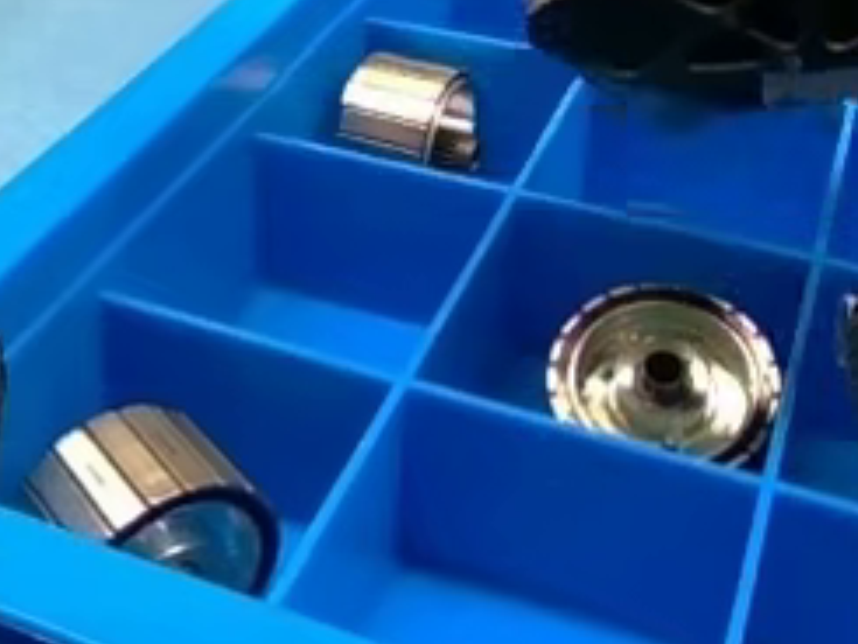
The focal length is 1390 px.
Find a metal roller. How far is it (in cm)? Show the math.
Location: (131, 477)
Edges: (56, 444), (278, 530)
Apparent span = √((278 − 56)² + (530 − 444)²) = 238 px
True span ≈ 3.3 cm
Depth = focal length × true span ÷ apparent span = 1390 × 3.3 ÷ 238 = 19.3 cm
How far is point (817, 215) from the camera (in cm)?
27.3
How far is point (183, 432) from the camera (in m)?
0.19
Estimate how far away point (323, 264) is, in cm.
26.7
